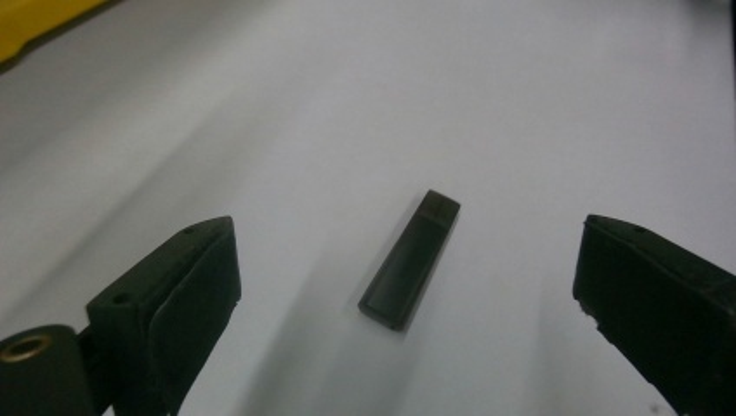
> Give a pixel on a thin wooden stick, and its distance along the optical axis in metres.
not in frame
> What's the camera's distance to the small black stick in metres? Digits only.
0.149
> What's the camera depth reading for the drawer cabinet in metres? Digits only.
not found
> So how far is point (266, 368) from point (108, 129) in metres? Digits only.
0.134
